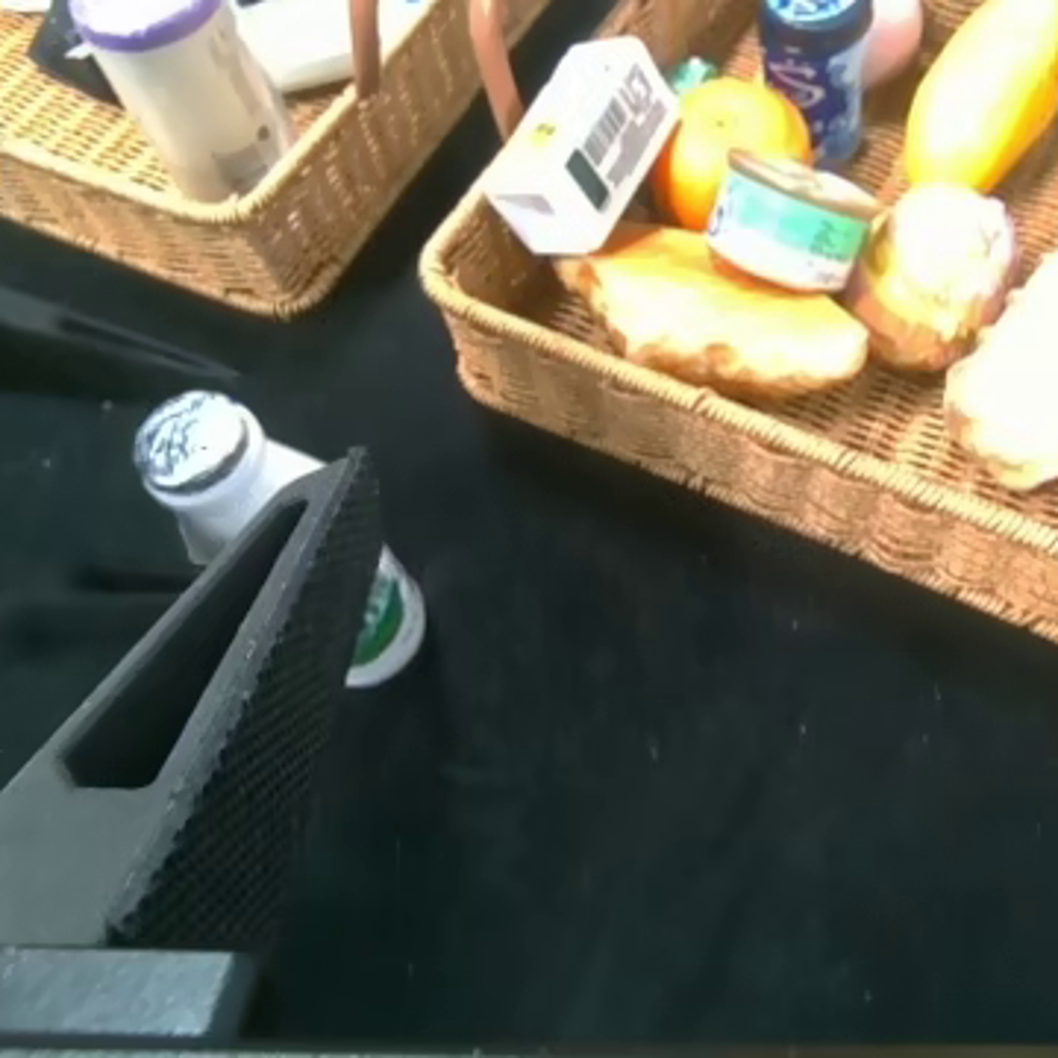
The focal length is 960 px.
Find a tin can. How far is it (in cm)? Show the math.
Pixel: (815, 57)
Opposite edges: (768, 83), (862, 83)
Size in pixels = 862 - 768 = 94 px
Physical size ≈ 4.3 cm
Distance = focal length × physical size / size in pixels = 960 × 4.3 / 94 = 43.9 cm
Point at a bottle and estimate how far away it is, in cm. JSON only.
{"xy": [213, 468], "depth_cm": 26.0}
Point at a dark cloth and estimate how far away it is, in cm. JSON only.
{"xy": [742, 797], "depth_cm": 34.7}
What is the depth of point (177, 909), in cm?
7.4
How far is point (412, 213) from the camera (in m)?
0.491
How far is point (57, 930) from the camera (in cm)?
6.7
